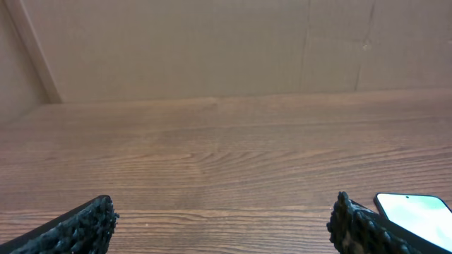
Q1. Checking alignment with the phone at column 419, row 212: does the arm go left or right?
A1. Right.

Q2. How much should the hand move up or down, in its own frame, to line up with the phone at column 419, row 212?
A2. Down: 134 millimeters.

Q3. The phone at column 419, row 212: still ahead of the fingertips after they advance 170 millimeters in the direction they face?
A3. No.

